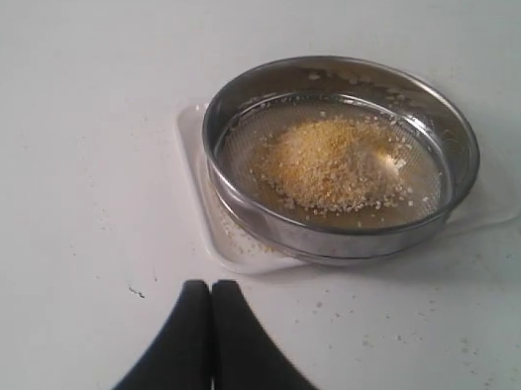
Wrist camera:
Query: Determine whether the sieve lies to the left or right of the gripper fingers in image coordinates.
a: right
b: left
Result: a
Query: Would advancing the gripper 60 cm along its pointing direction carry the fingertips beyond the point level with the sieve?
a: Yes
b: No
Result: a
Query: Which side of the gripper jaws is the white tray seen at <491, 203> on in the image, right or left?
a: right
b: left
Result: a
